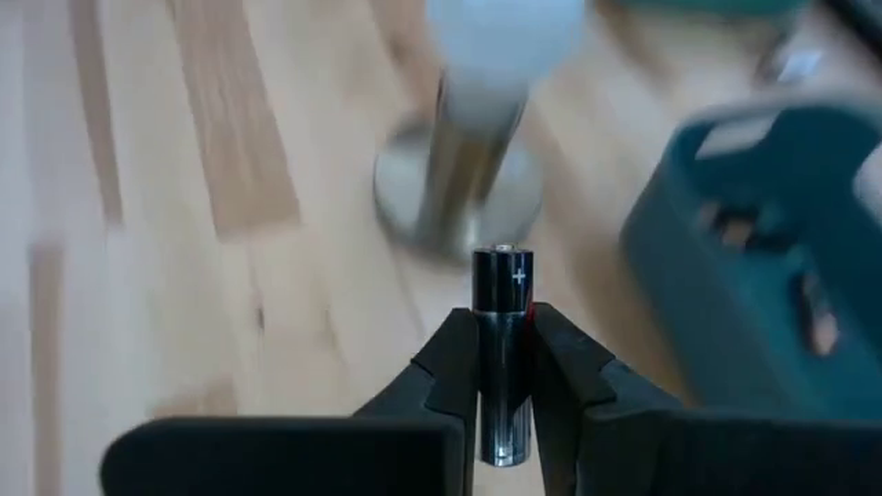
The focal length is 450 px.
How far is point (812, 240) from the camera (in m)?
0.271
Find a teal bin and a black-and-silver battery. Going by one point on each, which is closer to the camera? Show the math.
Teal bin: at (776, 174), depth: about 27.0 cm
Black-and-silver battery: at (500, 262), depth: about 9.1 cm
Depths: 9.1 < 27.0
Closer to the camera: black-and-silver battery
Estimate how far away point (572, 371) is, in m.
0.070
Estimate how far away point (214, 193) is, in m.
0.250
